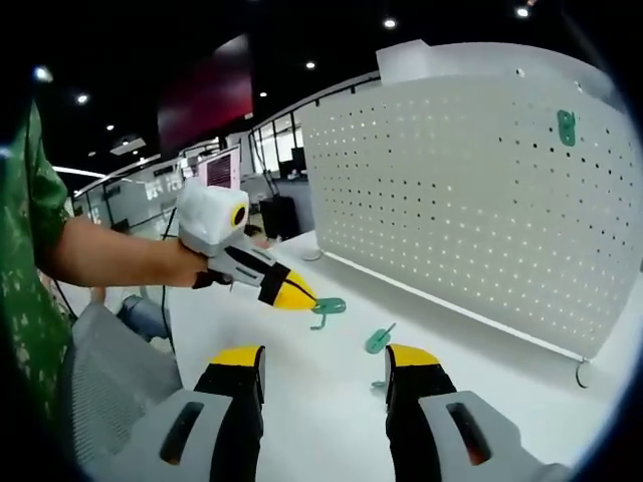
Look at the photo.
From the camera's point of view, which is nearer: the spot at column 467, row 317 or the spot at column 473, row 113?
the spot at column 473, row 113
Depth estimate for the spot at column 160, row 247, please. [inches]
8.2 inches
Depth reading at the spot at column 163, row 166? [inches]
168.1 inches
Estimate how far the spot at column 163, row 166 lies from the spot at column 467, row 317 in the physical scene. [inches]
260.1 inches
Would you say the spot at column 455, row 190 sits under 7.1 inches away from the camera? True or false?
false
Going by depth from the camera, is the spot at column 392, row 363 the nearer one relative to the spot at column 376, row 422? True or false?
true
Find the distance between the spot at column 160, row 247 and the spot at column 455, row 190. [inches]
15.9 inches
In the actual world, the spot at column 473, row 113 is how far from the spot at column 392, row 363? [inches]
11.7 inches
